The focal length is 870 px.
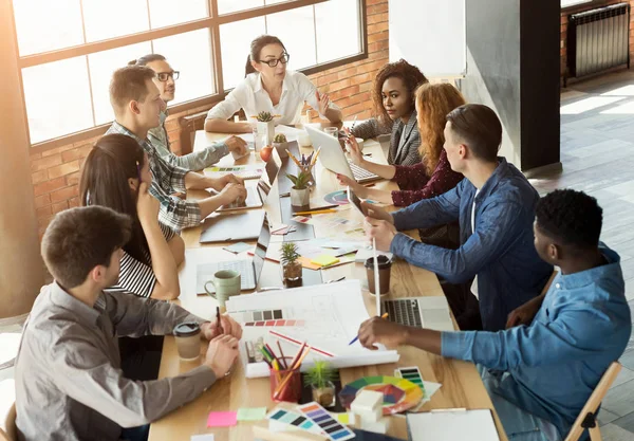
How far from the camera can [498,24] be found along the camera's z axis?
21.7 feet

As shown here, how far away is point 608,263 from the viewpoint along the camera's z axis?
250cm

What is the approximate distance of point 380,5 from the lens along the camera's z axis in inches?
298

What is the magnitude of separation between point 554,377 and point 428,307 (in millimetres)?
484

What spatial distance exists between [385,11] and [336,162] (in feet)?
12.4

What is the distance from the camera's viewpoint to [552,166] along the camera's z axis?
6.95 metres

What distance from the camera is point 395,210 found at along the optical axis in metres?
3.85

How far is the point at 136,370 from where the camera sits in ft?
10.1

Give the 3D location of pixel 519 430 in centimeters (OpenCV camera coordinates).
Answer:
(61, 63, 262)

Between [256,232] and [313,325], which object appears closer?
[313,325]

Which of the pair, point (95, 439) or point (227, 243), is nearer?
point (95, 439)

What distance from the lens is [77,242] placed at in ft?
7.61

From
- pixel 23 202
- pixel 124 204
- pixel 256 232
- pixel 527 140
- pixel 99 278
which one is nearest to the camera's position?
pixel 99 278

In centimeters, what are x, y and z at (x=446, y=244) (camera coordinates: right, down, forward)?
(61, 11, 409)

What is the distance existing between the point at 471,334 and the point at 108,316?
110 cm

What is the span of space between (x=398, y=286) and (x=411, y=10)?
14.9ft

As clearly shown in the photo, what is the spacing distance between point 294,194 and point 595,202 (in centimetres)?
172

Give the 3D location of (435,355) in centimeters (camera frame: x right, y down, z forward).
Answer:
(35, 40, 256)

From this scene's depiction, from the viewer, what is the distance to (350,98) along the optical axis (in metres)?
7.59

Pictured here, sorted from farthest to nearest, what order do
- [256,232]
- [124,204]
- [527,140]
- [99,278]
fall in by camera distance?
[527,140]
[256,232]
[124,204]
[99,278]

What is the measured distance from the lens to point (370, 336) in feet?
8.22

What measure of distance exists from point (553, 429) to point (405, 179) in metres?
1.89

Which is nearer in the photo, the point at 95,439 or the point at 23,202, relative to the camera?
the point at 95,439
